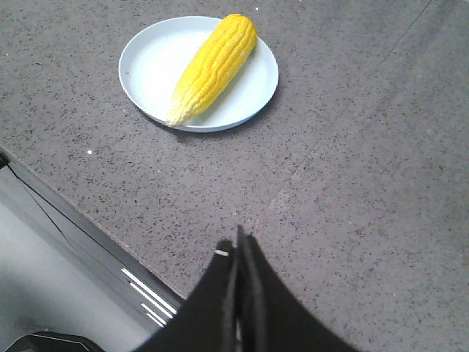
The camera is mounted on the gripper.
Estimate the width of the corn at (223, 53): is it below 2 cm?
[A] Yes [B] No
B
Which way must the plate at (155, 58) move to be centred horizontally in the photo, right or left?
[A] left [B] right
B
